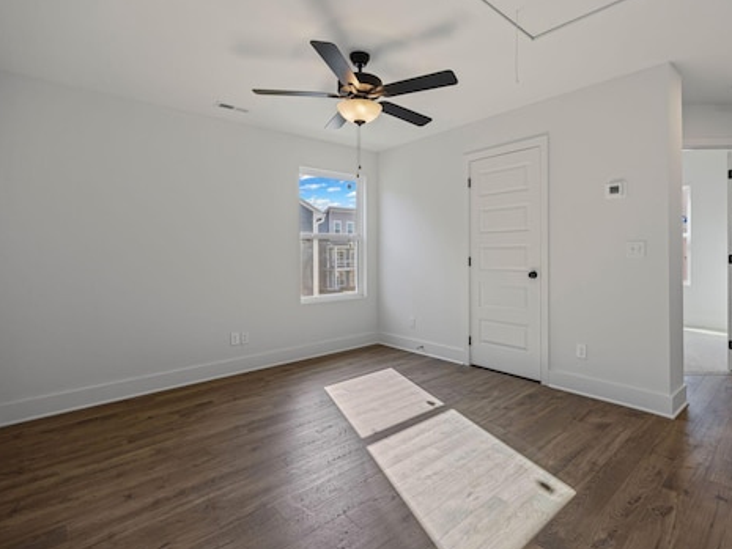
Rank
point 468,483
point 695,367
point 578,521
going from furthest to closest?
point 695,367 → point 468,483 → point 578,521

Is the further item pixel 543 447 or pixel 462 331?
pixel 462 331

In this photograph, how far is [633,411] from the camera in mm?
2831

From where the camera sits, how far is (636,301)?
284 centimetres

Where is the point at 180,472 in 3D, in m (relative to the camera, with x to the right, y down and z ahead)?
(-1.04, 1.13, 2.47)

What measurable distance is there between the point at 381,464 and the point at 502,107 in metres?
3.26

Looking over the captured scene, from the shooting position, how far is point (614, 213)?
2.93 meters

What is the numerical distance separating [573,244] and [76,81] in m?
4.32

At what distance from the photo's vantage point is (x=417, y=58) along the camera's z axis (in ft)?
8.77

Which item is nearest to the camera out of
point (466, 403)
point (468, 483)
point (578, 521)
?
point (578, 521)

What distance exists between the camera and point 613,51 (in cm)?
242

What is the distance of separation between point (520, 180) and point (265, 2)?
2.60 meters

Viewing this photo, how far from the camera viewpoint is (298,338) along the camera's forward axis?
4.73 metres

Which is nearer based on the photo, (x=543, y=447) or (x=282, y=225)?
(x=543, y=447)

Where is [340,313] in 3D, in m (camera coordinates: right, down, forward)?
(-0.27, 0.48, 5.07)

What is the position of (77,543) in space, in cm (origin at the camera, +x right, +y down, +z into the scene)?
(-124, 117, 195)

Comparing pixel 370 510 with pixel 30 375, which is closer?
pixel 370 510

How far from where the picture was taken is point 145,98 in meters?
3.65

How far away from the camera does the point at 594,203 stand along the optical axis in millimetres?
3056

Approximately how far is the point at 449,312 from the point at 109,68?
3757 mm

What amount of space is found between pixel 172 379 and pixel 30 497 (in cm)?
163

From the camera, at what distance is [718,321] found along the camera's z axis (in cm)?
531

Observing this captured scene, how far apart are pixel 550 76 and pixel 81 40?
10.9ft
